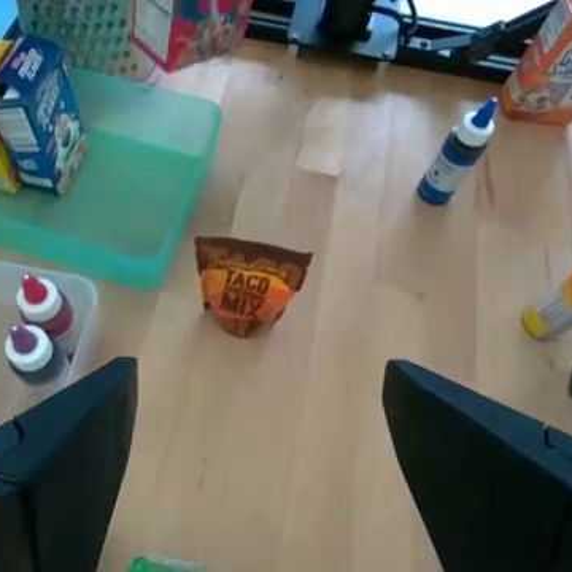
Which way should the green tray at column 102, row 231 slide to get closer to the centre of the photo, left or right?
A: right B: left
A
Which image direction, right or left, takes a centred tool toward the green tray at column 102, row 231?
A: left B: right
A
